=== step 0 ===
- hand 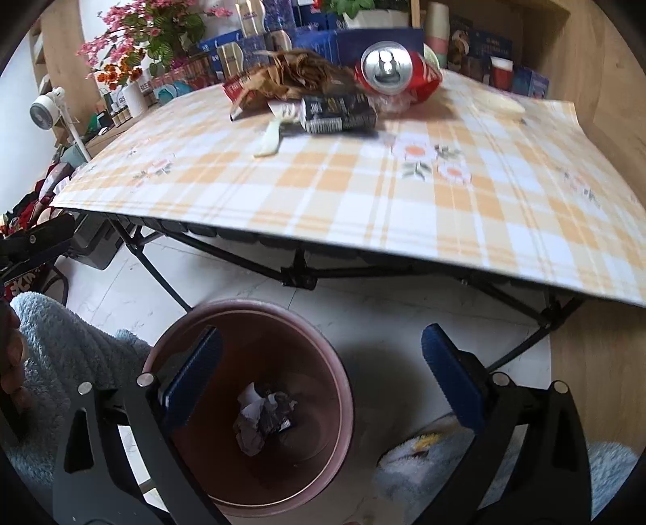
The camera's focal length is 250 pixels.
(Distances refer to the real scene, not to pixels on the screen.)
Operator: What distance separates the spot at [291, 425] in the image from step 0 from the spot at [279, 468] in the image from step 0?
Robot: ~9 centimetres
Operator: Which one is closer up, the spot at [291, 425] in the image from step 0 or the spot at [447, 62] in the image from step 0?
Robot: the spot at [291, 425] in the image from step 0
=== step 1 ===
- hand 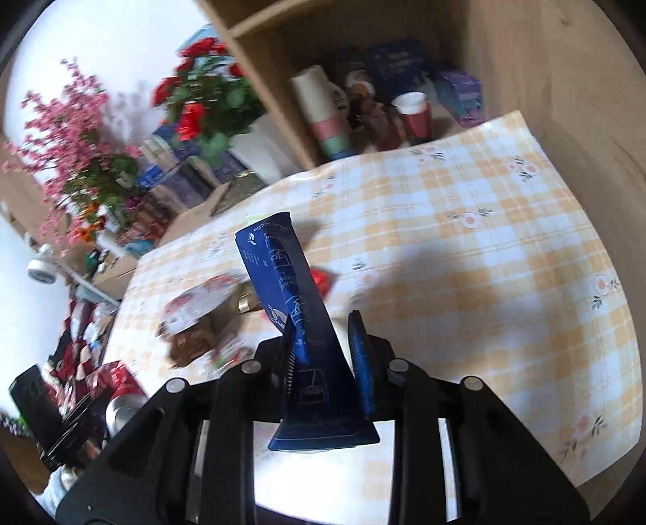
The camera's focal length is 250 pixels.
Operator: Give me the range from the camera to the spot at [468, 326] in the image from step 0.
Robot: ~56 centimetres
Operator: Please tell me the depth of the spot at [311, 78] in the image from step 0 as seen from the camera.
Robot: ~23 centimetres
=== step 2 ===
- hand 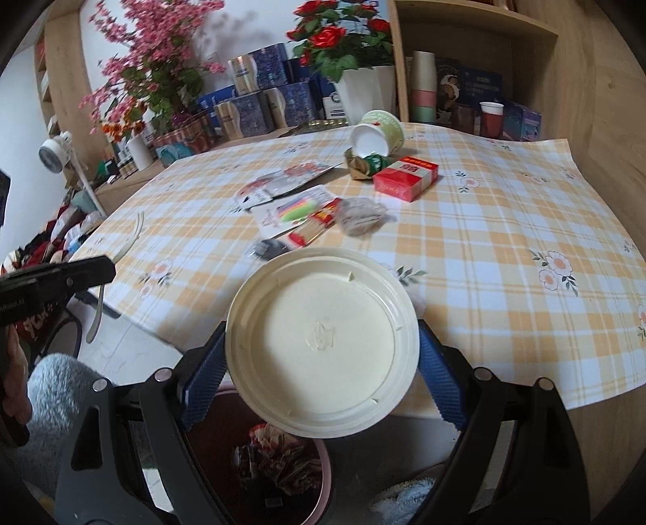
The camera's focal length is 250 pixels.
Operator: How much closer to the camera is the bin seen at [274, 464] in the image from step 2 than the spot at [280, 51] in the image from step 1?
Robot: 13 centimetres
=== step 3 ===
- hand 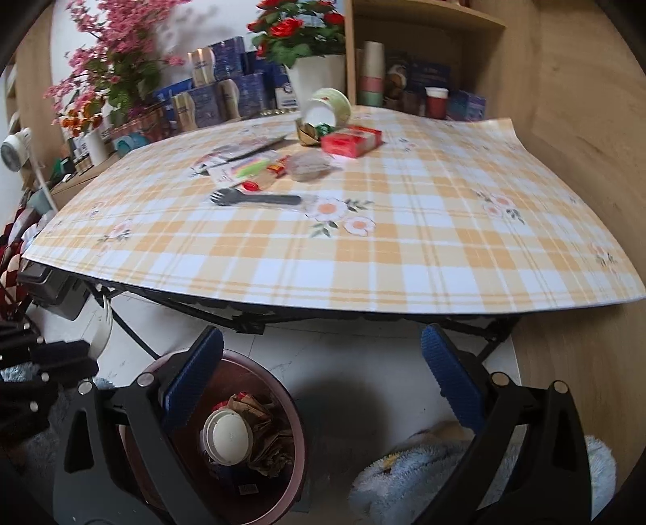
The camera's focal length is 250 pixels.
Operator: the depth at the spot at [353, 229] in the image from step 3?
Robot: ~21 centimetres
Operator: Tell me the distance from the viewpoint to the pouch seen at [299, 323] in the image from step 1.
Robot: ~11 centimetres
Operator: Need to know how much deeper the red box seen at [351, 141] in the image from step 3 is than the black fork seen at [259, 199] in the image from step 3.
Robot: ~6 centimetres
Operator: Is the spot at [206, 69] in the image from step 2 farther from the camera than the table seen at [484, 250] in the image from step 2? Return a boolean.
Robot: true
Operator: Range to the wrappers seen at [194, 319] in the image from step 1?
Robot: ~32 centimetres
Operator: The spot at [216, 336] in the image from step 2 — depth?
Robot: ~10 centimetres
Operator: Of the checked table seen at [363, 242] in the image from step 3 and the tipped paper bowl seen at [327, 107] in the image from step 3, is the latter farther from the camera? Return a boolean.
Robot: true
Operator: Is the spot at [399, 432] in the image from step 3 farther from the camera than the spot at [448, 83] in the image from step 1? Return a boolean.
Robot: true
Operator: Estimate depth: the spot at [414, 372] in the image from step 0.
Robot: ~52 centimetres
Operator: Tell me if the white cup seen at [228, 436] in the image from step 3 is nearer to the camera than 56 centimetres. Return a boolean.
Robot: true
